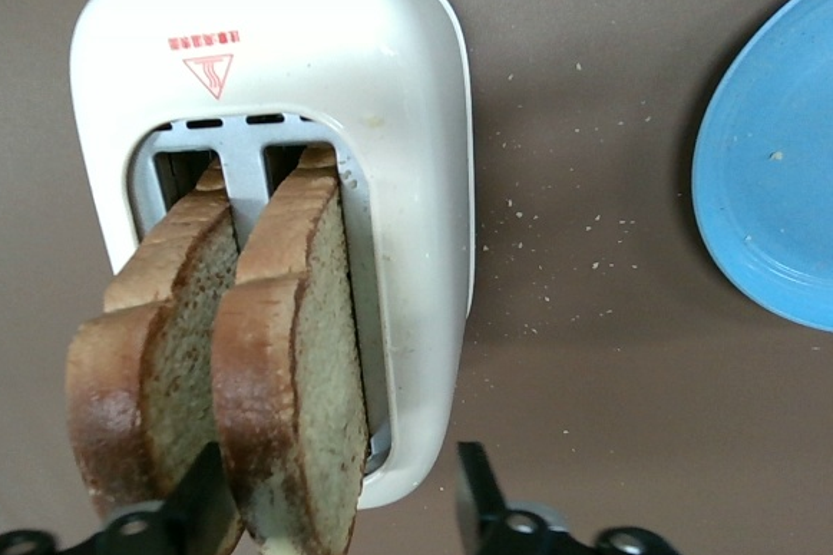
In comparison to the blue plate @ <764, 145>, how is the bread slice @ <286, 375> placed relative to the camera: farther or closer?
closer
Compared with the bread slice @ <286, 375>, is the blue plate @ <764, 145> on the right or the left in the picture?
right
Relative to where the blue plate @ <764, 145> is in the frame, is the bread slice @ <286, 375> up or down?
down
